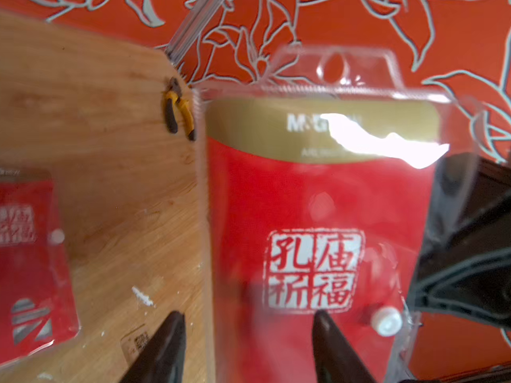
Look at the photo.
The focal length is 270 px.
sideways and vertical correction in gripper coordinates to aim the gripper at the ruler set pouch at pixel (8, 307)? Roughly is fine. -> left by 18 cm, down by 9 cm
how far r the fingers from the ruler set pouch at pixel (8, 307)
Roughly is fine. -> roughly 22 cm
